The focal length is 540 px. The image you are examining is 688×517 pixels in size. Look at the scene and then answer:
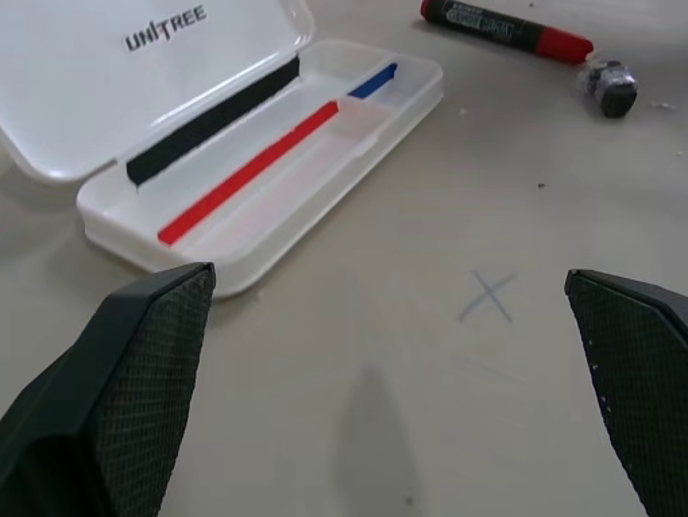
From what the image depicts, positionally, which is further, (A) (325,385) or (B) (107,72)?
(B) (107,72)

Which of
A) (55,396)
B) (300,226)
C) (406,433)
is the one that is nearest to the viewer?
(55,396)

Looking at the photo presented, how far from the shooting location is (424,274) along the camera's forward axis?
0.198m

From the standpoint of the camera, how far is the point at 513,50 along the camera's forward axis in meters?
0.346

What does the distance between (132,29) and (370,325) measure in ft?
0.587

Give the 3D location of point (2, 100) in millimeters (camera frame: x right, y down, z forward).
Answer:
(-135, -63, 208)

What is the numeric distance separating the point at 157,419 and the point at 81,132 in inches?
7.57

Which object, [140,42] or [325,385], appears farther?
[140,42]

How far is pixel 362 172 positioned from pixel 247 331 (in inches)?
3.66

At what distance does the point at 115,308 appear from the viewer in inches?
2.94

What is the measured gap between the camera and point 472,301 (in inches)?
7.41

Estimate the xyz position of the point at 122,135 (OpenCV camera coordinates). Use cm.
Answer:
(-10.0, -5.6, 23.9)

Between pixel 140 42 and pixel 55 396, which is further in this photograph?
pixel 140 42

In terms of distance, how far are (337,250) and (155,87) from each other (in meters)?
0.124

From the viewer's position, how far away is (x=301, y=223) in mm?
209

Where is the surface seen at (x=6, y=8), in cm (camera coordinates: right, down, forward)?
(-13.4, -9.9, 20.8)

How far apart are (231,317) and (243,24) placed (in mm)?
179

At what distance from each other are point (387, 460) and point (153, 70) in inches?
8.09

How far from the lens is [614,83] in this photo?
26.2cm

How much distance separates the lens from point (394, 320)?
0.184 metres

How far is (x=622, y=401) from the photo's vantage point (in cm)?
8.2

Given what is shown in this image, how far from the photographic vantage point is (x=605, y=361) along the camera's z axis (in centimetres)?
8.8

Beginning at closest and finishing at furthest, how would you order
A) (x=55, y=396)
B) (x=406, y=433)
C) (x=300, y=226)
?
(x=55, y=396) < (x=406, y=433) < (x=300, y=226)
